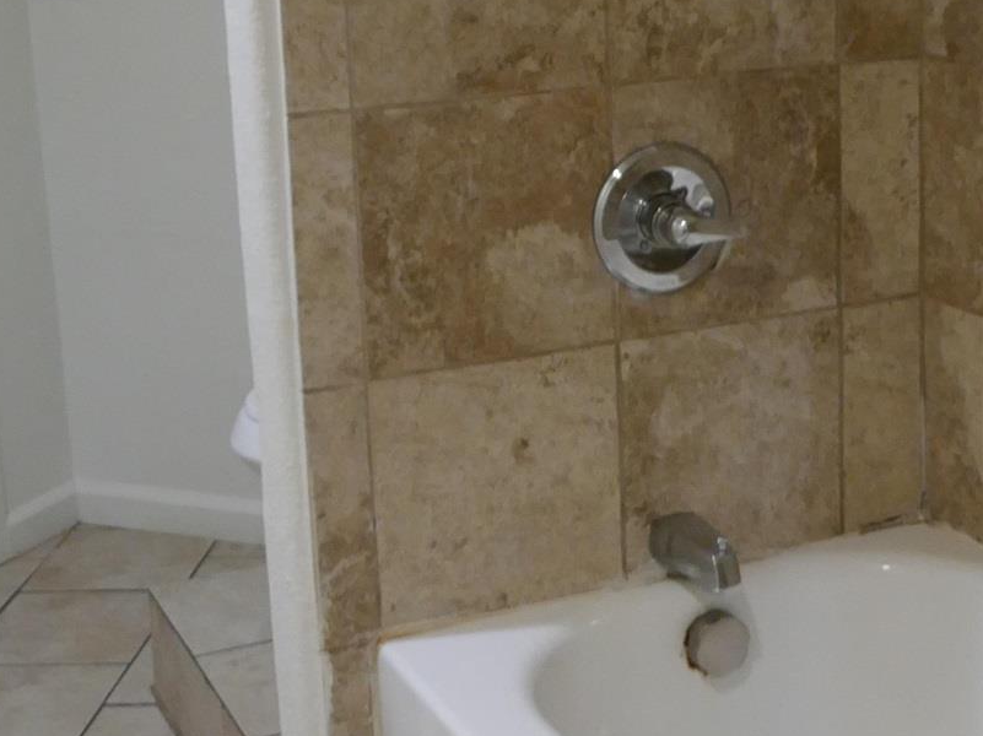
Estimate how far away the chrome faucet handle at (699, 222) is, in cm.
227.6
